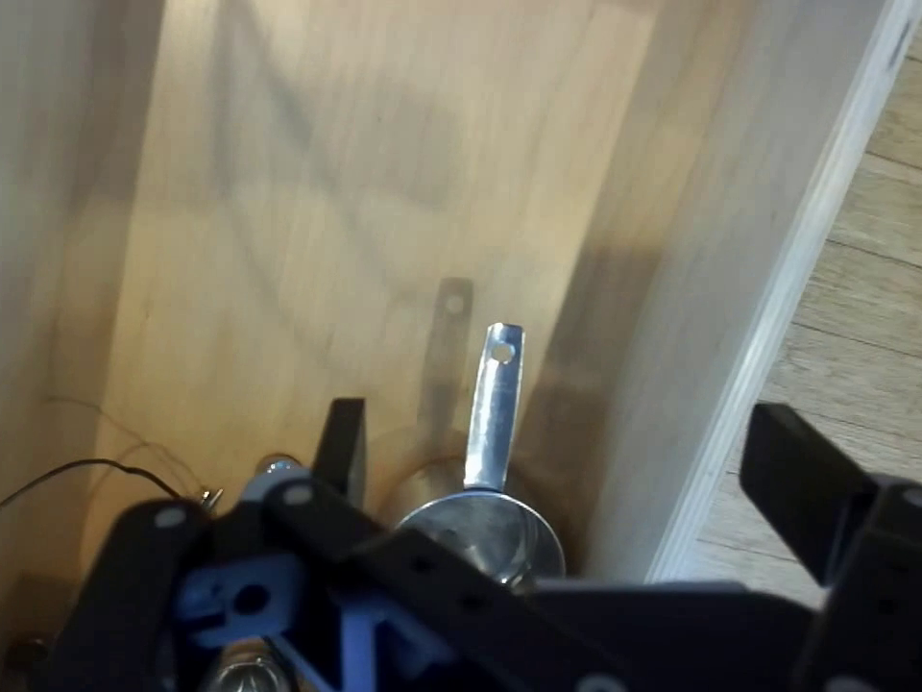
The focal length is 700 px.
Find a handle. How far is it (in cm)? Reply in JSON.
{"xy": [499, 373], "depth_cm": 26.7}
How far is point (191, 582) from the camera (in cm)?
9.7
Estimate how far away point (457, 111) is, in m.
0.284
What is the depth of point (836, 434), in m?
1.153
